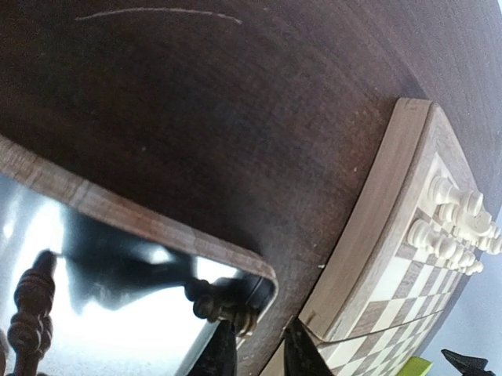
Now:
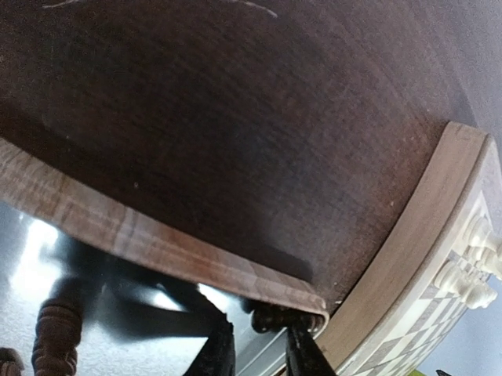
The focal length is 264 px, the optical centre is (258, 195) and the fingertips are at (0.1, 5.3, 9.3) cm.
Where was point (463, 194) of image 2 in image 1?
[416, 153]
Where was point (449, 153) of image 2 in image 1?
[401, 123]
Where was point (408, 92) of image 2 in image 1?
[354, 74]
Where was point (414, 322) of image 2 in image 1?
[397, 285]
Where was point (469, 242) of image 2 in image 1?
[434, 200]
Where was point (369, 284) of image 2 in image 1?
[346, 245]
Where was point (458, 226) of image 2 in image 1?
[418, 184]
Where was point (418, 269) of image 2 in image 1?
[386, 223]
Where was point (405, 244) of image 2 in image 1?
[372, 204]
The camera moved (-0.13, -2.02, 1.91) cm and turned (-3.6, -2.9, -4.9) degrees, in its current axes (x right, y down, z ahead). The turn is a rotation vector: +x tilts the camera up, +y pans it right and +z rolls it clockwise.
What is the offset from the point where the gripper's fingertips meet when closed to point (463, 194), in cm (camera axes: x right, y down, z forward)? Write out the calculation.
Same point in image 1: (416, 153)
Lens distortion: too large to triangulate
Depth ≈ 9.0 cm
Right of the camera ≈ 8.8 cm
Down from the camera ≈ 0.0 cm
From the fingertips = (right, down, depth) - fingertips = (8.8, 0.0, 9.0) - (0.1, 5.3, 9.3) = (8.7, -5.3, -0.3) cm
Would closing now pinch that exact spot? no
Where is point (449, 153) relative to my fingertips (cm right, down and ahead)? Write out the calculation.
Same point in image 1: (401, 123)
Lens distortion: significant, but it mostly cancels in the depth
With the camera's turn undone = (401, 123) rotated by (3.6, 2.9, 4.9) degrees = (428, 116)
Shift in y = 116 - 153 = -37 px
Pixels from centre = 116 - 195 = -79 px
Depth = (focal length * move down - pixels from centre * move ahead) / shift = (264 * (-2.02) - (-79) * 1.91) / (-37) = (-533.28 - (-150.89)) / (-37) = -382.39 / (-37) = 10.3 cm
Right of the camera ≈ 9.1 cm
Down from the camera ≈ -2.0 cm
From the fingertips = (right, down, depth) - fingertips = (9.1, -2.0, 10.3) - (0.1, 5.3, 9.3) = (9.0, -7.3, 1.0) cm
Would closing now pinch that exact spot? no
